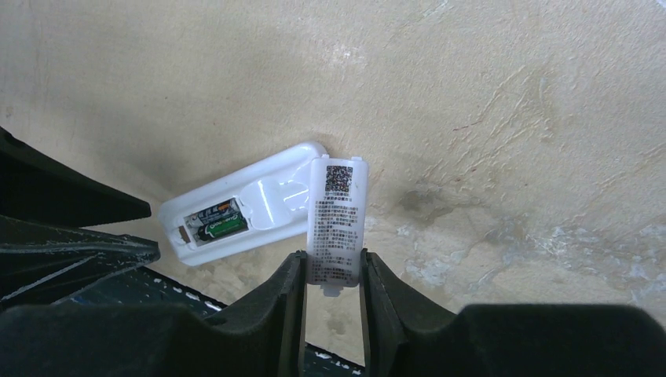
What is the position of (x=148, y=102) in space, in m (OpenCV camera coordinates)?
(-0.130, -0.062, 0.230)

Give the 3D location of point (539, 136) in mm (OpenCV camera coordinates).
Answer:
(95, -27, 160)

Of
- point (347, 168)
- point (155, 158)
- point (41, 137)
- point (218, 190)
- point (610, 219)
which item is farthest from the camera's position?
point (41, 137)

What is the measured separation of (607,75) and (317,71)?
135 millimetres

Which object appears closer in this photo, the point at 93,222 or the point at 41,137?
the point at 93,222

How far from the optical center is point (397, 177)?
18.8 centimetres

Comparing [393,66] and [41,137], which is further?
[41,137]

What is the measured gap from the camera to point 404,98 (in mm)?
175

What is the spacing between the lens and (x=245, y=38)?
0.639 ft

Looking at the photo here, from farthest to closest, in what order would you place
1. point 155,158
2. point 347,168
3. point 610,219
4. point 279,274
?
point 155,158
point 610,219
point 347,168
point 279,274

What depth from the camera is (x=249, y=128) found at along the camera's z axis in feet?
0.690

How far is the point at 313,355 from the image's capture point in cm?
24.2

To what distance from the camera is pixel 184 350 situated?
3.5 centimetres

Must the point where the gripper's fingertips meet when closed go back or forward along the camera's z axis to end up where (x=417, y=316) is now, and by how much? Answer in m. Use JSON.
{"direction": "back", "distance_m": 0.076}

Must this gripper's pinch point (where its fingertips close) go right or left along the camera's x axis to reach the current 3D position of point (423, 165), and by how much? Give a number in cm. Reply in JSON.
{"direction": "right", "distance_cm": 4.7}

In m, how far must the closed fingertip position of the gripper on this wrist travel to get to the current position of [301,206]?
0.054

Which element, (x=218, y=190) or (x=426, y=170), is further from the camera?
(x=218, y=190)

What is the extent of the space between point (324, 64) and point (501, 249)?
0.449 feet

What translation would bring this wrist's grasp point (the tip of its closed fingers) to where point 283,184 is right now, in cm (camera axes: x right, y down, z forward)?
(-3.0, -3.1, 4.6)

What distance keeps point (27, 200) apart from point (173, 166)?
0.080 metres

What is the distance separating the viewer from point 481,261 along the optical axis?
186 millimetres

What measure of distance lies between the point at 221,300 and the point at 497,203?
0.207 m

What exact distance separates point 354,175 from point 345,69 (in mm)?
72

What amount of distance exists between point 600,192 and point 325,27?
0.517ft

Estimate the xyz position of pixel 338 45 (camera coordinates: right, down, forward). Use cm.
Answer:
(0.0, -7.8, 17.9)

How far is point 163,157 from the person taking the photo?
24.0 centimetres

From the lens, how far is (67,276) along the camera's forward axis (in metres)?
0.176
